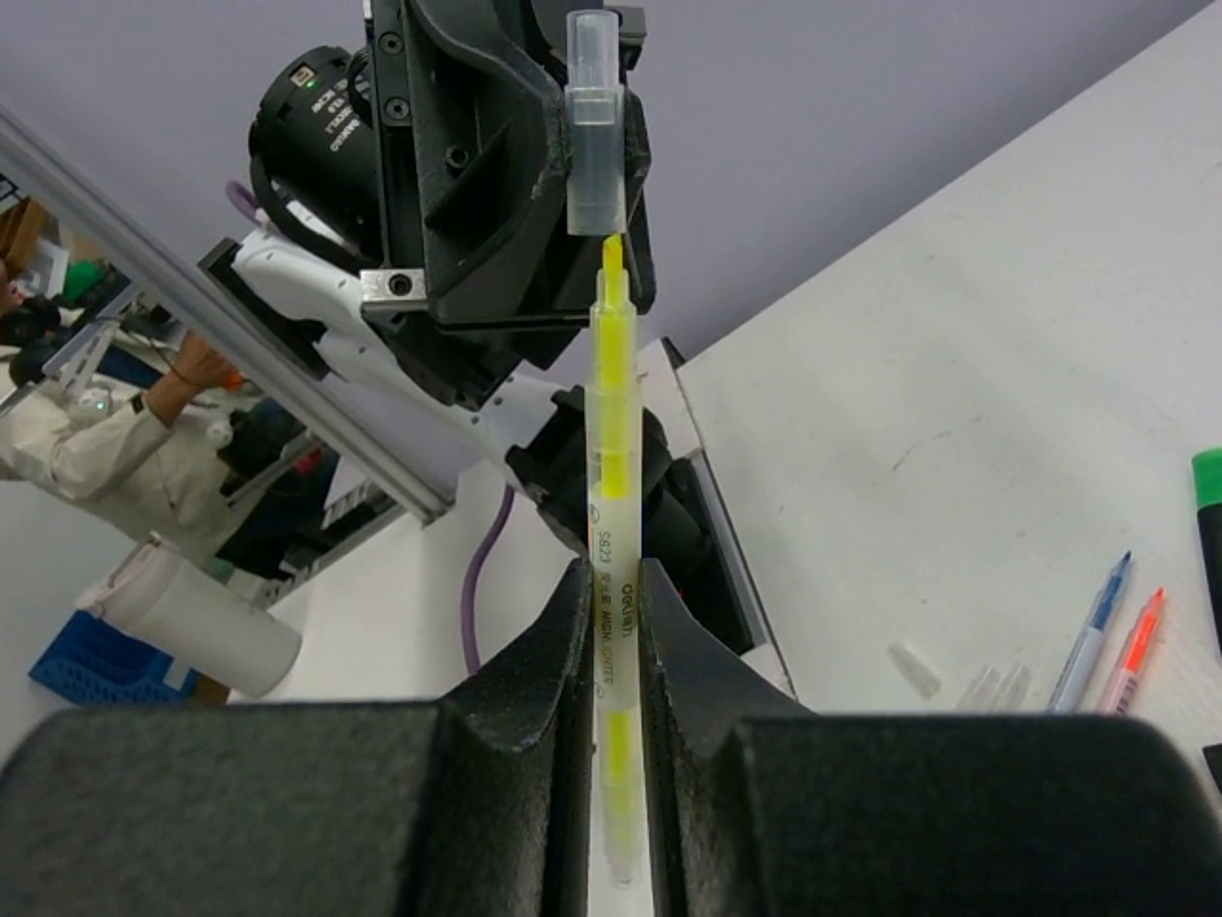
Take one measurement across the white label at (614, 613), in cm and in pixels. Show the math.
Actual span ≈ 3.9 cm
Edges: (614, 501), (614, 709)
Span in the image = 709 - 501 = 208 px
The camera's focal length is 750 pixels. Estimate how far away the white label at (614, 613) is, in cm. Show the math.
Depth = focal length · actual span / span in the image = 750 · 3.9 / 208 = 14.1 cm
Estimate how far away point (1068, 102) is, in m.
0.624
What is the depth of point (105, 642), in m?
2.144
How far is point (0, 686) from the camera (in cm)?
204.4
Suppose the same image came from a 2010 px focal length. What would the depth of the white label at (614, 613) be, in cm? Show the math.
Depth = focal length · actual span / span in the image = 2010 · 3.9 / 208 = 37.7 cm
